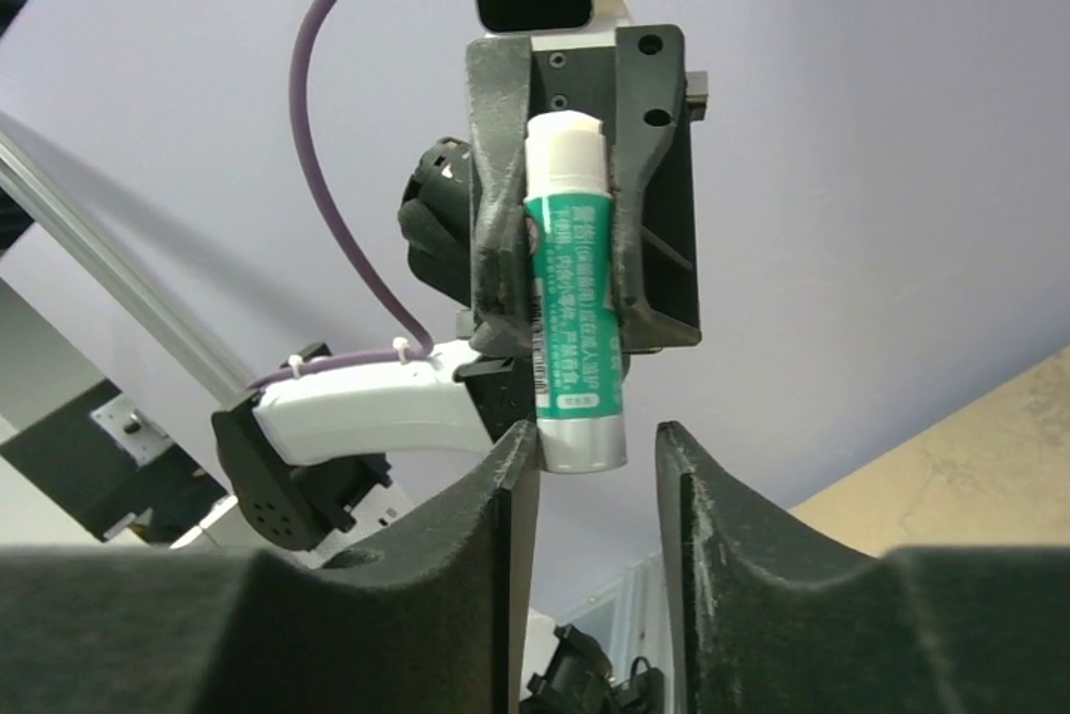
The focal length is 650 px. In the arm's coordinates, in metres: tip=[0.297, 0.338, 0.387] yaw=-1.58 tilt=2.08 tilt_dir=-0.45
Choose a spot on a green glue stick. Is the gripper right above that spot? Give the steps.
Green glue stick: pixel (577, 363)
Going straight down, the gripper lands at: (596, 479)
Gap right in the picture ≈ 0.014 m (as if seen from straight overhead; perspective puts the point's pixel left of the landing spot)
Gap up in the picture ≈ -0.007 m (as if seen from straight overhead; perspective puts the point's pixel above the landing spot)
Picture right, in the arm's axes = (cos(yaw), sin(yaw)) = (cos(-1.58), sin(-1.58)) = (-0.009, -1.000)
Picture up, in the arm's axes = (-sin(yaw), cos(yaw)) = (1.000, -0.009)
Move = gap right × picture right + gap up × picture up = 0.014 × (-0.009, -1.000) + (-0.007) × (1.000, -0.009) = (-0.007, -0.014) m
New position = tip + move = (0.297, 0.338) + (-0.007, -0.014) = (0.290, 0.324) m
Length of the move = √((-0.007)² + (-0.014)²) = 0.016 m
Lined up (within 0.02 m)? 0.016 < 0.02, so yes
